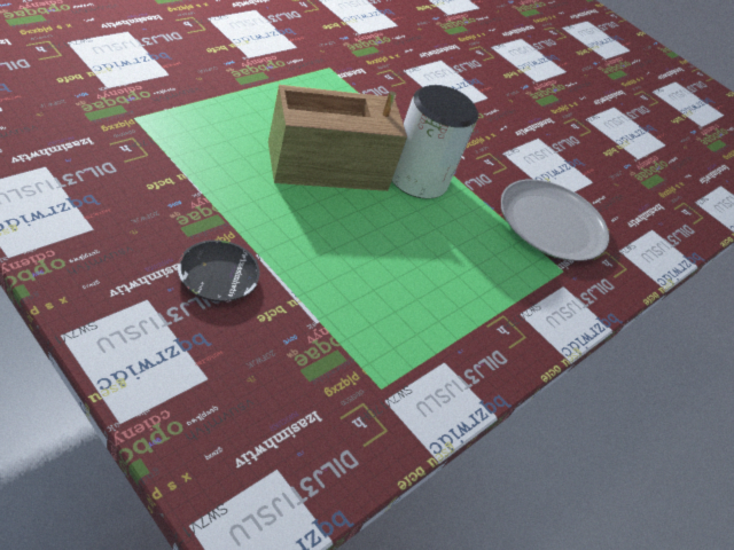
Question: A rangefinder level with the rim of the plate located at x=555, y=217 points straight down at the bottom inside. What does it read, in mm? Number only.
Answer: 10

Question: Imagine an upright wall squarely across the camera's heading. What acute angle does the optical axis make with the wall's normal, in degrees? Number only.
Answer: 45

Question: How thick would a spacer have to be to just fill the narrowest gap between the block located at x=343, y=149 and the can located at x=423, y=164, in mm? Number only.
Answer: 5

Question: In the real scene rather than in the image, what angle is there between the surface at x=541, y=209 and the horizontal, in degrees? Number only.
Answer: 0

